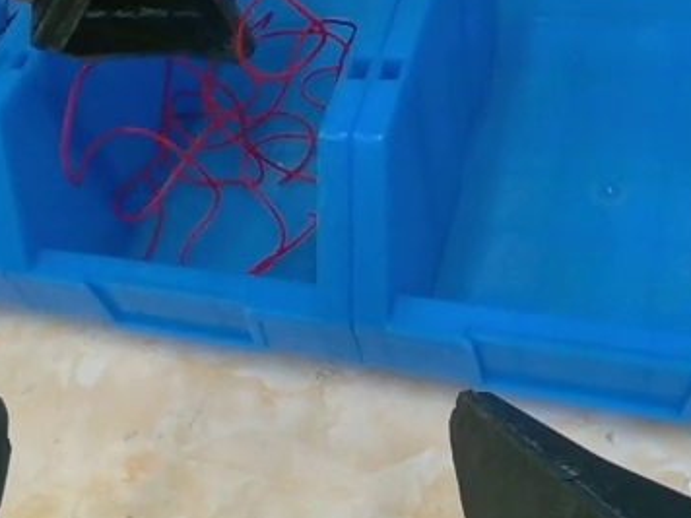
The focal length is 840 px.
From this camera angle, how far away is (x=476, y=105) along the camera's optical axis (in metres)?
0.40

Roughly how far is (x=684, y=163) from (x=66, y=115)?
26.5 cm

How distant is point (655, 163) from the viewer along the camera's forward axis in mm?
381

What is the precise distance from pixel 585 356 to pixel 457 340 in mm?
40

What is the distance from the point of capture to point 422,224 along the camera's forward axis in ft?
1.07

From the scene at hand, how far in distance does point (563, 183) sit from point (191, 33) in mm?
177

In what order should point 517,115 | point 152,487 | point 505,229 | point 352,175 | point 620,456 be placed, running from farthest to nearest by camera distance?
1. point 517,115
2. point 505,229
3. point 152,487
4. point 620,456
5. point 352,175

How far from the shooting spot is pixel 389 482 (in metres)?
0.32

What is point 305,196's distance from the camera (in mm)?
404

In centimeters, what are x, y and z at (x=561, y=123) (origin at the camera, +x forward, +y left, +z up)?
(40.4, -9.9, 6.3)

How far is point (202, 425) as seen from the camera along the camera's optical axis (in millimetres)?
343

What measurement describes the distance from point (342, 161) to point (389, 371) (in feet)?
0.35

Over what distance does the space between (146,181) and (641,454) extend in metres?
0.26

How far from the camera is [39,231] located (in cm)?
33.9

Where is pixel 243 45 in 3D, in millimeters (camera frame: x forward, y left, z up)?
(323, 40, 82)

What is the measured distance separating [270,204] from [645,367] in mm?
195

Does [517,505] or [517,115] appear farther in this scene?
[517,115]

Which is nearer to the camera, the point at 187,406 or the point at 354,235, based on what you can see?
the point at 354,235

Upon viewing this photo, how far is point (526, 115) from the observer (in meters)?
0.41

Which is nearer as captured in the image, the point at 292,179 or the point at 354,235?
the point at 354,235

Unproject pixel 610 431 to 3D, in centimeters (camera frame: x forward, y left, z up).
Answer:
(31.3, -9.5, -6.3)

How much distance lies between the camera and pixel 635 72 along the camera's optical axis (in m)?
0.41

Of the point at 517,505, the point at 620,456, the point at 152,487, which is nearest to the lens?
the point at 517,505
